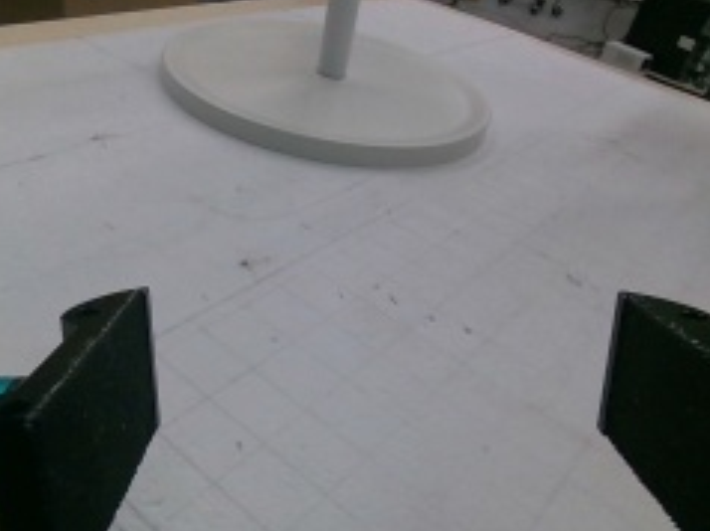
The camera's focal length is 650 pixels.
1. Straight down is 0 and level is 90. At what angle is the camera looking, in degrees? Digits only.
58
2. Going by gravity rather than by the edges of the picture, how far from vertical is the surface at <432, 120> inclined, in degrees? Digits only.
89
